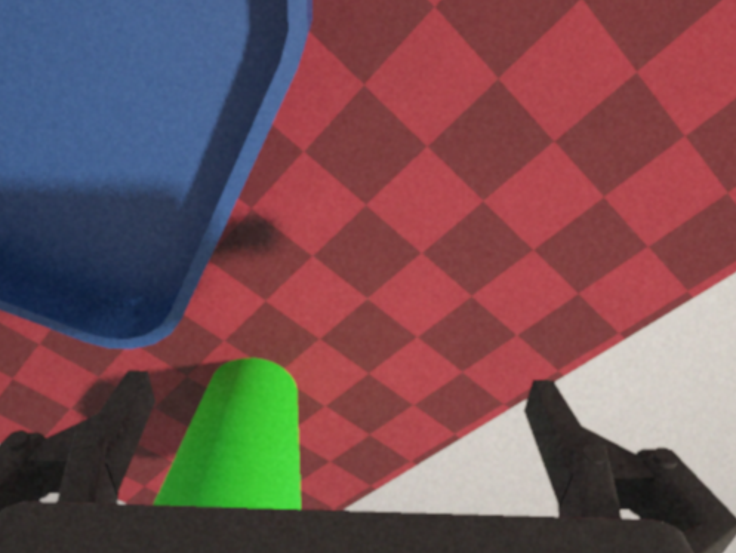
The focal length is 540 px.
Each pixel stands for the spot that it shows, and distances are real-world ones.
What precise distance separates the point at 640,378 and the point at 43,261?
1.490 metres

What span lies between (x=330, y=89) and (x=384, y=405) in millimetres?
197

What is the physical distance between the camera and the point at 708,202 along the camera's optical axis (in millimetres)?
270

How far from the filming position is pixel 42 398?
335 millimetres

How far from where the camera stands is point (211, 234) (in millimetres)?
236

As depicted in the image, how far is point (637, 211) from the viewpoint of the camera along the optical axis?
27.2 cm

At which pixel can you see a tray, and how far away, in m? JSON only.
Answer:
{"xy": [67, 116], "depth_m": 0.233}

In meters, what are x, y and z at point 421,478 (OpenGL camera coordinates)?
(0.162, -0.628, -1.672)

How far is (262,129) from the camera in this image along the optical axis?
211mm

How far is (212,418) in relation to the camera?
274mm

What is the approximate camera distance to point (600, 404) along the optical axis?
4.920ft

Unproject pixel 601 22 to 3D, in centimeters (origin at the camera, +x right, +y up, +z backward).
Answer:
(9.2, 10.0, -22.5)

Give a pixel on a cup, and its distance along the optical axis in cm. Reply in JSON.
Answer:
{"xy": [240, 442], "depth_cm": 25.8}

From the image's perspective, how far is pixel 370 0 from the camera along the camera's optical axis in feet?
0.711
